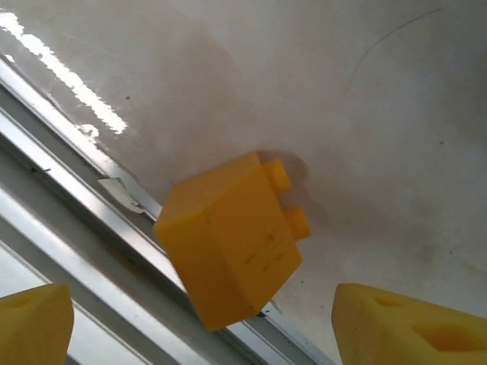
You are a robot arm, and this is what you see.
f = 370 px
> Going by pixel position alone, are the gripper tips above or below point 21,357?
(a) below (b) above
(b)
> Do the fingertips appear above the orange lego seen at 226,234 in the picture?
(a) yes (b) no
(b)
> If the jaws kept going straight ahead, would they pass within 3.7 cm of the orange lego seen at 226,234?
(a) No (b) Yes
(b)
